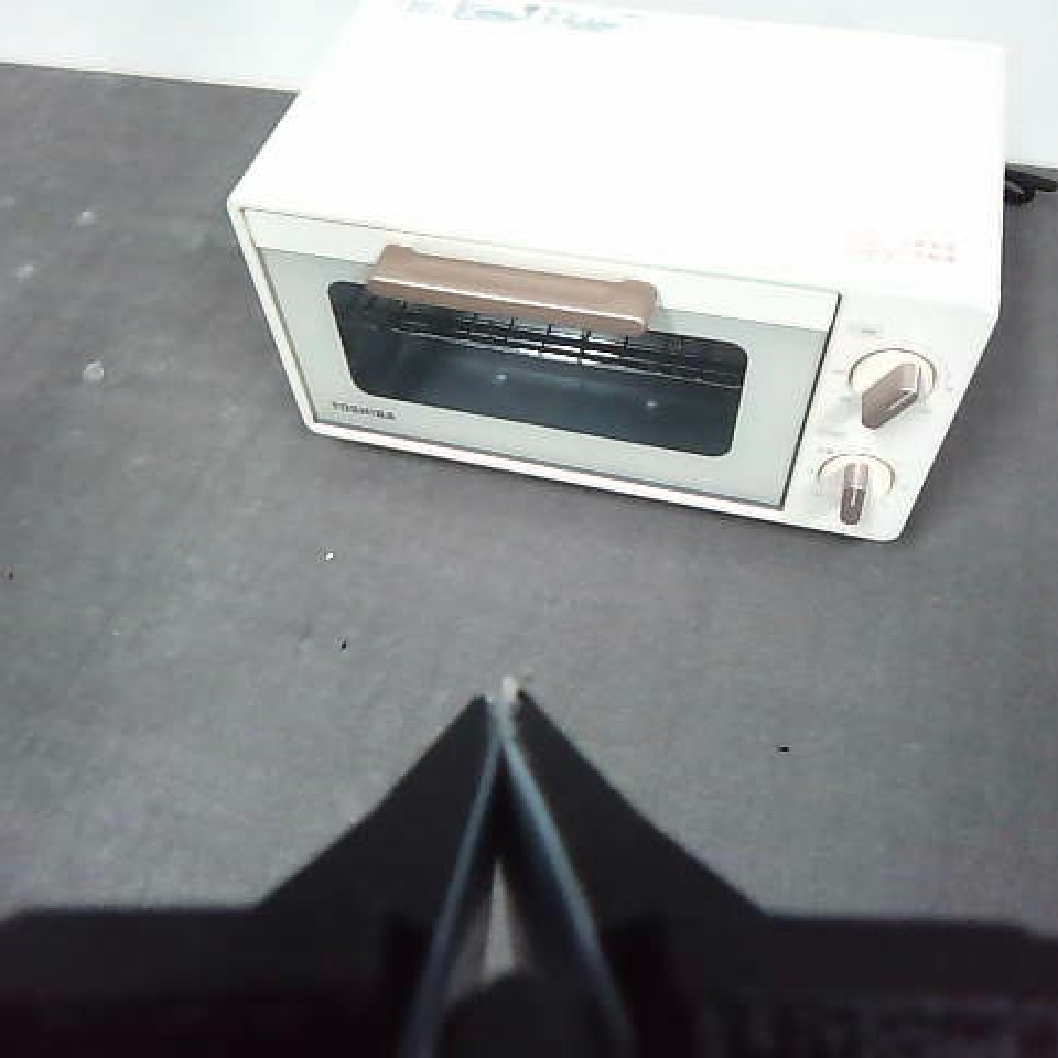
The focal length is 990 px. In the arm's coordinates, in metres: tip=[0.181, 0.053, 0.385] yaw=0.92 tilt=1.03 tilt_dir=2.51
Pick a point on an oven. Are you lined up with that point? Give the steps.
Oven: pixel (646, 285)
Spot straight below the gripper: below the picture
Error right in the picture ≈ 0.059 m
Error up in the picture ≈ 0.302 m
Picture right, in the arm's axes = (cos(yaw), sin(yaw)) = (cos(0.92), sin(0.92)) = (0.606, 0.796)
Picture up, in the arm's axes = (-sin(yaw), cos(yaw)) = (-0.796, 0.606)
Move = error right · picture right + error up · picture up = 0.059 · (0.606, 0.796) + 0.302 · (-0.796, 0.606) = (-0.205, 0.230) m
Target = tip + move = (0.181, 0.053) + (-0.205, 0.230) = (-0.024, 0.283) m
Distance to move = √((-0.205)² + 0.230²) = 0.308 m
Lined up (within 0.02 m)? 0.308 ≥ 0.02, so no
